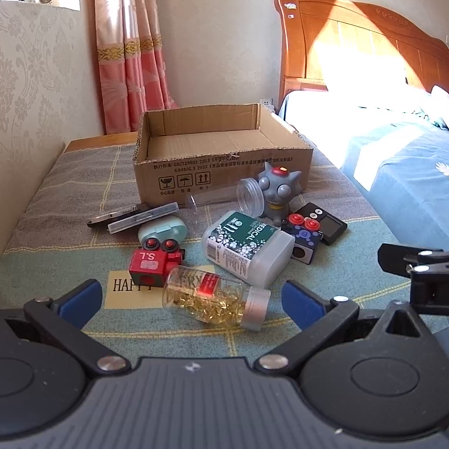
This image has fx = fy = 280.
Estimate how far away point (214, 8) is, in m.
1.214
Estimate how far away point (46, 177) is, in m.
0.490
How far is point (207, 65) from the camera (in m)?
1.426
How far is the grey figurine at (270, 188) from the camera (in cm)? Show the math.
Physical span ≈ 4.7 cm
Opposite edges: (258, 182), (290, 200)
Apparent span = √((290 − 258)² + (200 − 182)²) = 37 px
Depth = focal length × physical span ÷ apparent span = 280 × 4.7 ÷ 37 = 35.6 cm
